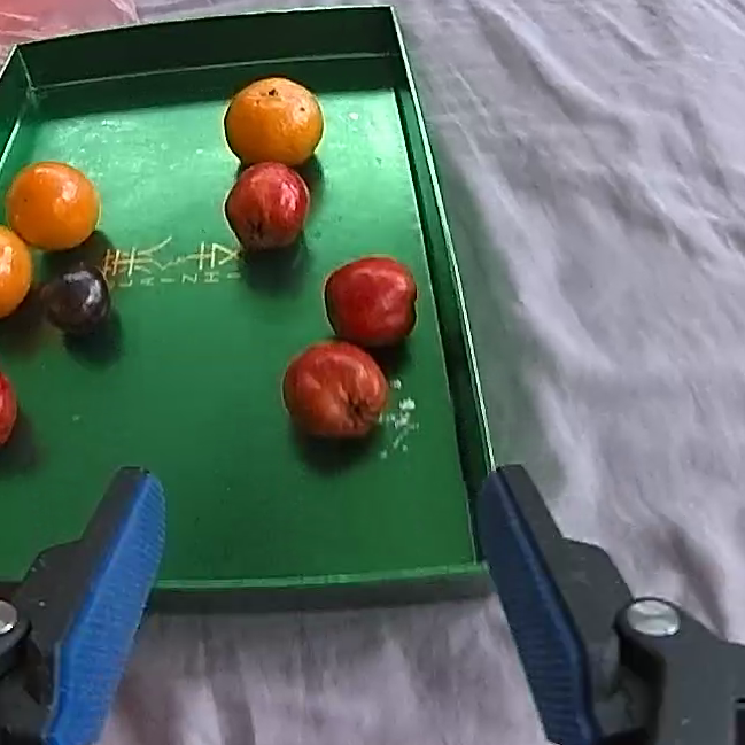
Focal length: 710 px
To land on the orange seen at (274, 119), should the red fruit seen at (332, 385) move up or down on screen? Up.
Compared with 5 centimeters, is the red fruit seen at (332, 385) wider? Yes or no? No.
